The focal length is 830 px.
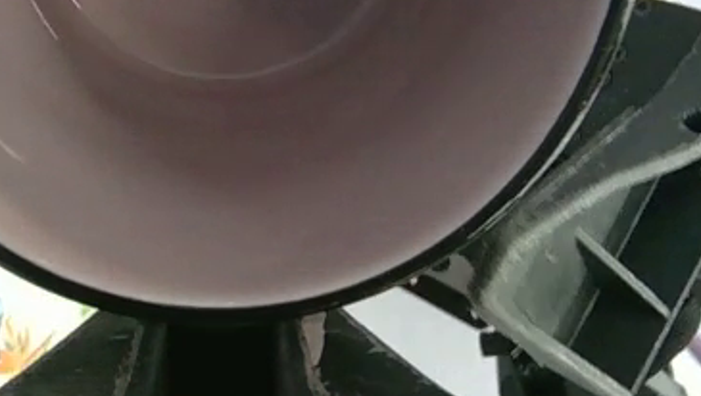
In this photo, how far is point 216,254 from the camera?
102mm

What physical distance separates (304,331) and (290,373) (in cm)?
1.1

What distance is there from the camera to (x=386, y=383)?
86 millimetres

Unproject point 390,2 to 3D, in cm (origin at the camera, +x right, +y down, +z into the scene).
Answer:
(0.6, -3.1, 13.1)

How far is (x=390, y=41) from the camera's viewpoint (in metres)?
0.128

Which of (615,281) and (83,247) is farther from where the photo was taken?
(615,281)

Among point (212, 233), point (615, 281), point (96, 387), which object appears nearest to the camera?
point (96, 387)

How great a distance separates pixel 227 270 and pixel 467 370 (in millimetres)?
779

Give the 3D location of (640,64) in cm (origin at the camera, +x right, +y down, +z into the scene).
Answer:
(7.3, -3.4, 22.2)

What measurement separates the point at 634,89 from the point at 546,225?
0.075 m

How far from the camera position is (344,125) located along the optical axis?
12.2 cm

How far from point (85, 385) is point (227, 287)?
0.021 meters

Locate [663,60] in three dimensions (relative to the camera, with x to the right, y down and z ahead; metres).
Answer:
(0.077, -0.035, 0.218)

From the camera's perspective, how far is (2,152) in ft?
0.330

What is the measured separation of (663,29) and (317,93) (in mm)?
130

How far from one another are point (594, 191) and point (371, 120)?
6.5 cm

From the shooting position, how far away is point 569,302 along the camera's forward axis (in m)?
0.187

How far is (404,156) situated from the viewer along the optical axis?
112 millimetres

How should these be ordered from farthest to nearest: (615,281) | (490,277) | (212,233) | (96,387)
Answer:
(615,281)
(490,277)
(212,233)
(96,387)

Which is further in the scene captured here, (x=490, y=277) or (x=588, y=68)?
(x=490, y=277)

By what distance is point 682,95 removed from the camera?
0.199 metres

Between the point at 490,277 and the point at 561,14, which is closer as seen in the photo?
the point at 561,14

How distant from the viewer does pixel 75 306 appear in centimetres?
55.0
